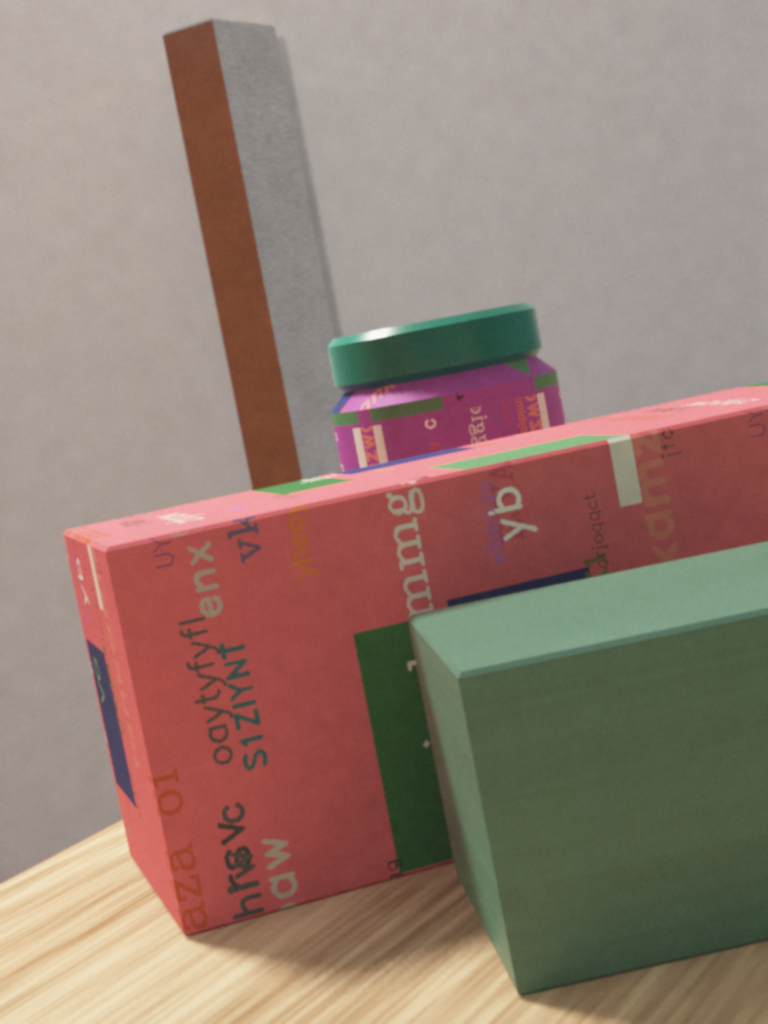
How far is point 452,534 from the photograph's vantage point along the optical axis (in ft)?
1.100

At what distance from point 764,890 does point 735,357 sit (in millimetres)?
2811

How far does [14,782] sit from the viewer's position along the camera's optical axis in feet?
9.252

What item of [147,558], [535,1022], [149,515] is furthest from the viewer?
[149,515]

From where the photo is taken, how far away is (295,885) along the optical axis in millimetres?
329

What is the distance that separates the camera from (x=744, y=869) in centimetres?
26.7

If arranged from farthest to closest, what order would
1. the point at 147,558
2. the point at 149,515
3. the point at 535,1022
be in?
the point at 149,515, the point at 147,558, the point at 535,1022

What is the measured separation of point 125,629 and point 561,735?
92 millimetres

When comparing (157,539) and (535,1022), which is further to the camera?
(157,539)

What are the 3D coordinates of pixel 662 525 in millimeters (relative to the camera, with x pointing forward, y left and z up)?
(348, -54, -3)

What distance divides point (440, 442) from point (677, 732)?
0.216 metres

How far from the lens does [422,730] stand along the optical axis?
13.19 inches

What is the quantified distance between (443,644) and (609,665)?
0.034 metres

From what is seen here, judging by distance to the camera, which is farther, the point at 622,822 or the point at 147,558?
the point at 147,558

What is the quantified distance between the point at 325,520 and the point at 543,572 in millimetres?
44

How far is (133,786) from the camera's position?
1.156 feet

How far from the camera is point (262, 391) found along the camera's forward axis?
104.85 inches

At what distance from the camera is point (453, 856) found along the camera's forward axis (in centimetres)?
32.8

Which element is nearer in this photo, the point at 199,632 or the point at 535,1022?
the point at 535,1022

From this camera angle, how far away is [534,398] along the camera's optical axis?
0.481m

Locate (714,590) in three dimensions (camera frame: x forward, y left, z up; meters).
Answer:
(0.288, -0.053, -0.013)

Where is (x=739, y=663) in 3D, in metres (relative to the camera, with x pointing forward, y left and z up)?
(0.264, -0.052, -0.022)

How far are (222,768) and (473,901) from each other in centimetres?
5.2
